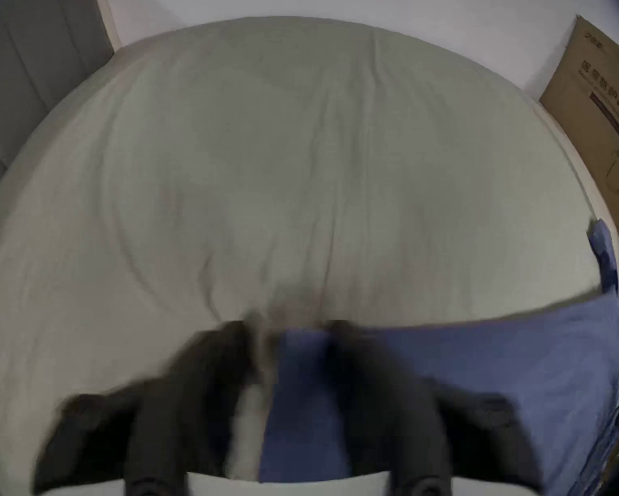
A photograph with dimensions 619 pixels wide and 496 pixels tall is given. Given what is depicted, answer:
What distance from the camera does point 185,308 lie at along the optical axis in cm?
10.8

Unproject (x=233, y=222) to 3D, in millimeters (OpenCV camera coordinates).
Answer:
(-45, -15, 131)

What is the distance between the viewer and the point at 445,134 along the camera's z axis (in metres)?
0.202

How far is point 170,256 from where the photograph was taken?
118mm

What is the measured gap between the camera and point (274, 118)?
0.177 m

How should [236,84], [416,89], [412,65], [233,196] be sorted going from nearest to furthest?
[233,196]
[236,84]
[416,89]
[412,65]

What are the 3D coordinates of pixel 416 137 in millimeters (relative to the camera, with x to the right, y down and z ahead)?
(106, -104, 190)

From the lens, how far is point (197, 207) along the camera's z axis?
5.22 inches

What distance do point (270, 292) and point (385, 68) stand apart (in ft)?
1.181

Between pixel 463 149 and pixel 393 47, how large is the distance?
364 millimetres

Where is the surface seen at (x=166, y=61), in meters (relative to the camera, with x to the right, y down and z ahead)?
(-0.227, -0.303, 0.238)

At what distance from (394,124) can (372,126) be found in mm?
27

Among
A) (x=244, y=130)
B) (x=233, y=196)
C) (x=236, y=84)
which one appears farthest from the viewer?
(x=236, y=84)

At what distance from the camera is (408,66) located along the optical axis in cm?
29.5

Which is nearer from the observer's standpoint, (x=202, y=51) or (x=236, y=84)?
(x=236, y=84)

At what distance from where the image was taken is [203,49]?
26.1 cm

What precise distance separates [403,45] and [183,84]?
50.6cm

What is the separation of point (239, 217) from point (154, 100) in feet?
0.678

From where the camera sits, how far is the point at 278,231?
0.433 ft

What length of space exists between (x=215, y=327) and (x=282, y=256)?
52mm

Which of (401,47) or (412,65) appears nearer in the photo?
(412,65)

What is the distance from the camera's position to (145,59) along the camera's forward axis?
252 mm

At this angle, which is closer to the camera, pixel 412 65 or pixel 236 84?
pixel 236 84
